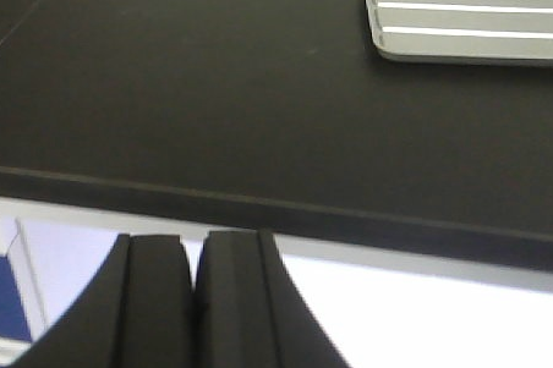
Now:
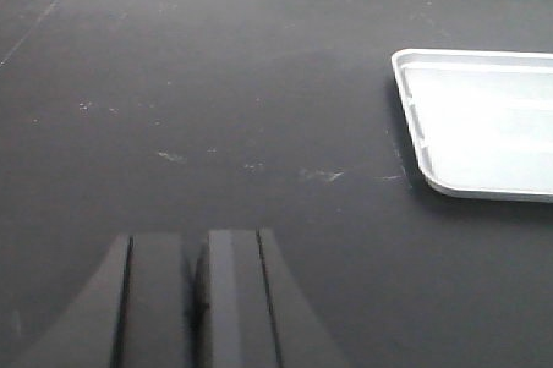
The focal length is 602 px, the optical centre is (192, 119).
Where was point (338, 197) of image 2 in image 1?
[312, 63]
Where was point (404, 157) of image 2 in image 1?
[364, 38]
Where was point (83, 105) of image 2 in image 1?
[122, 11]
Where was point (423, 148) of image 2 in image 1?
[380, 34]
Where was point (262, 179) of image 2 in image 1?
[257, 54]
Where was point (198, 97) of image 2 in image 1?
[211, 6]
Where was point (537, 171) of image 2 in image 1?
[460, 47]
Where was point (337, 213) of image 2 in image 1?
[310, 72]
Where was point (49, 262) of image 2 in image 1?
[103, 97]
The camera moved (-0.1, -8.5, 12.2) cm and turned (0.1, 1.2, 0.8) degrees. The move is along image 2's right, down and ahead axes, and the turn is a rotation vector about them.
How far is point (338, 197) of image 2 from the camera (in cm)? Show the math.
Same point in image 1: (312, 63)
Lens distortion: small
With the camera's turn undone = (312, 63) rotated by (-0.1, -1.2, -0.8) degrees = (298, 63)
Shift in y = 63 - 197 = -134 px
Pixels from centre = 63 - 119 = -56 px
Depth = (focal length * move down - pixels from centre * move ahead) / shift = (602 * (-8.5) - (-56) * 12.2) / (-134) = (-5117 - (-683.2)) / (-134) = -4433.8 / (-134) = 33.1 cm
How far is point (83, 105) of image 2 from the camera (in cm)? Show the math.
Same point in image 1: (122, 11)
Lens distortion: small
With the camera's turn undone = (122, 11) rotated by (-0.1, -1.2, -0.8) degrees = (108, 13)
Shift in y = 13 - 105 = -92 px
Pixels from centre = 13 - 119 = -106 px
Depth = (focal length * move down - pixels from centre * move ahead) / shift = (602 * (-8.5) - (-106) * 12.2) / (-92) = (-5117 - (-1293.2)) / (-92) = -3823.8 / (-92) = 41.6 cm
